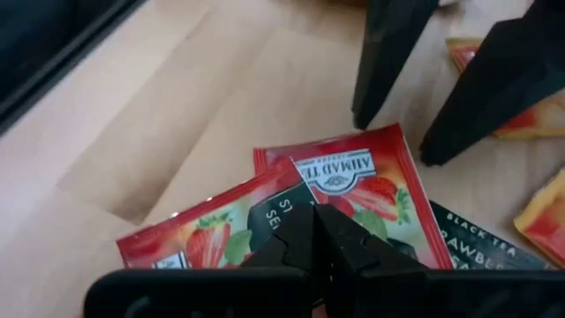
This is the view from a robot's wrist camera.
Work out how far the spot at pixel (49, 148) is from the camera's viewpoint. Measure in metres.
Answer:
0.136 m
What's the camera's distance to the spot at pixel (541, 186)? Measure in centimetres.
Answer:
11.6 cm
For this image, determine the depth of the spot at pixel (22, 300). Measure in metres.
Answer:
0.105 m
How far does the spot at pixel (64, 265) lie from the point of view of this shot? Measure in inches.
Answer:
4.3 in
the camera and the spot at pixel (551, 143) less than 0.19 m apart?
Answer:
Yes
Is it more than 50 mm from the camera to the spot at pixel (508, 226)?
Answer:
Yes
